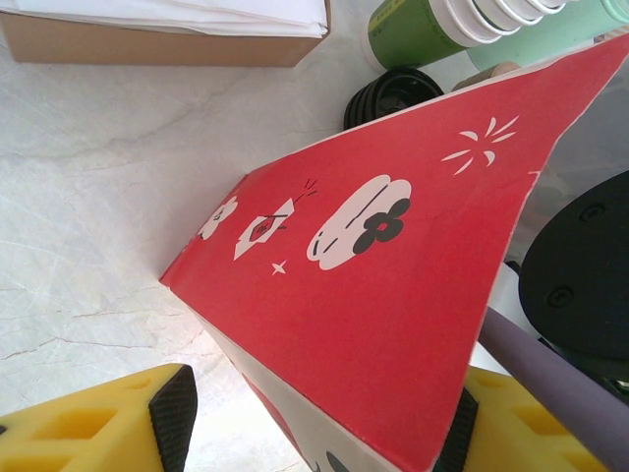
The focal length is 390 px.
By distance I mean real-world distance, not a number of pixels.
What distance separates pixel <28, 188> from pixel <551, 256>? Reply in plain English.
Somewhere around 11.1 in.
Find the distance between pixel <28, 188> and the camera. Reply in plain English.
It's roughly 9.5 in from the lens.
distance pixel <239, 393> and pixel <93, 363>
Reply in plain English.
It comes to 4.3 in.
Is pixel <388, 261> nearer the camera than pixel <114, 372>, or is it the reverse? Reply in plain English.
Pixel <388, 261> is closer to the camera.
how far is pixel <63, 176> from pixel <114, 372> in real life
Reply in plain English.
About 5.4 in.
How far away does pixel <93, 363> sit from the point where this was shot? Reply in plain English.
10.1 in from the camera.
